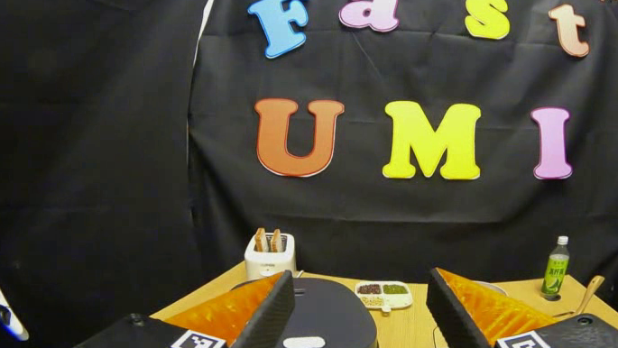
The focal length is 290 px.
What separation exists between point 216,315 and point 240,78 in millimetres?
1044

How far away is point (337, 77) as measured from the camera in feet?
3.20

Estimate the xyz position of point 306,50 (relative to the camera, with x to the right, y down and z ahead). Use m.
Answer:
(-0.028, -0.514, 0.981)

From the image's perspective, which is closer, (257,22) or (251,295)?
(251,295)

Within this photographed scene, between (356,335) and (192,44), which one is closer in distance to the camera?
(356,335)

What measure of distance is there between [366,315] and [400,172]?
663 millimetres

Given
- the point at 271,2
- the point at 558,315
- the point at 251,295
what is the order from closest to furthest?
1. the point at 251,295
2. the point at 558,315
3. the point at 271,2

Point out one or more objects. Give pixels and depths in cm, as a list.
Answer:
- small divided dish (383, 292): 75.9 cm
- white toaster (270, 257): 68.7 cm
- pale oval button (304, 343): 32.1 cm
- spoon handle (589, 294): 33.5 cm

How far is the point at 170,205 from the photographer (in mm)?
962

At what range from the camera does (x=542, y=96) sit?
769 mm

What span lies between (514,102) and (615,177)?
58.1 centimetres

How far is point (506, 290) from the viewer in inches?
26.12

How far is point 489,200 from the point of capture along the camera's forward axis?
86.4 cm

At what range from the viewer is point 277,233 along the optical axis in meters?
0.79

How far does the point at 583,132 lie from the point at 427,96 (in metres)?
0.66

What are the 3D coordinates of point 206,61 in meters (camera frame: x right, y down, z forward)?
(-0.424, -0.474, 0.994)

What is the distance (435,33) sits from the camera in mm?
861

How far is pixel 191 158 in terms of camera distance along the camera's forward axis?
1.02 meters
